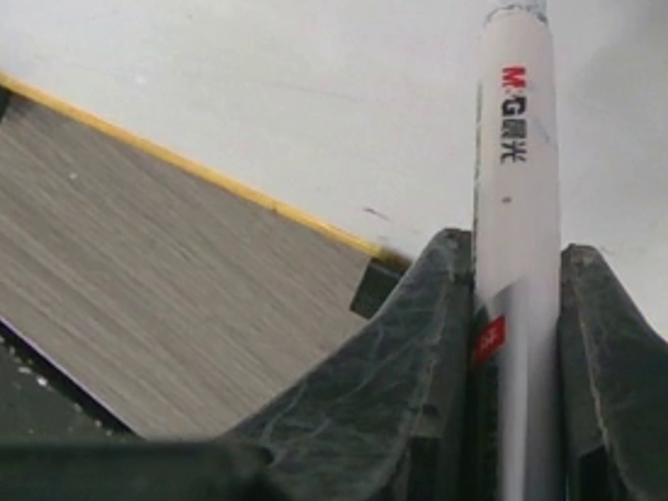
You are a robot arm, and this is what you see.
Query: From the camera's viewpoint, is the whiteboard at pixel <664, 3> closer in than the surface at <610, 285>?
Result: no
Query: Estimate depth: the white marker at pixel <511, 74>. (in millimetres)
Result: 130
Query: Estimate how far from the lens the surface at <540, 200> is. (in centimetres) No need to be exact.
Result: 12
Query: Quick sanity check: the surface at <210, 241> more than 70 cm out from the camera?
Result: no
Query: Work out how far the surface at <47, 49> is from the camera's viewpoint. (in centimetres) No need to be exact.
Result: 30
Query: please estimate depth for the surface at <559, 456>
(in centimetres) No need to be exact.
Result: 10
